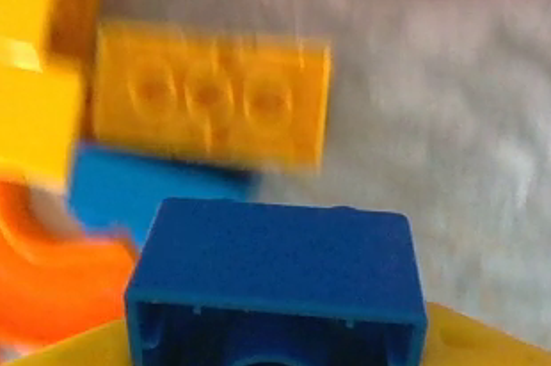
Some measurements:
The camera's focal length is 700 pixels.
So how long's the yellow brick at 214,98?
6.4 cm

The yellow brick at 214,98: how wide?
3.3 cm

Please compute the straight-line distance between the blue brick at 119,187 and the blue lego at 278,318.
11.1 cm

